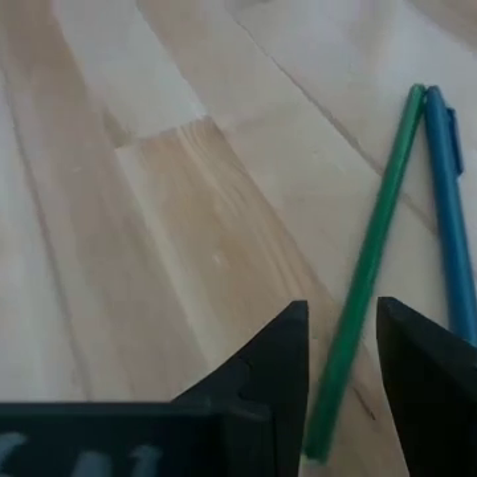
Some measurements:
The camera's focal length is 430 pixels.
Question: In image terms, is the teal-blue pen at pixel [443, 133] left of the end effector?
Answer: No.

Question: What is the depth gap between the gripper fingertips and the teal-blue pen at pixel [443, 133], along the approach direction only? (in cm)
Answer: 8.5

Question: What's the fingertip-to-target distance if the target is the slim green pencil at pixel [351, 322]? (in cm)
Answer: 2.4

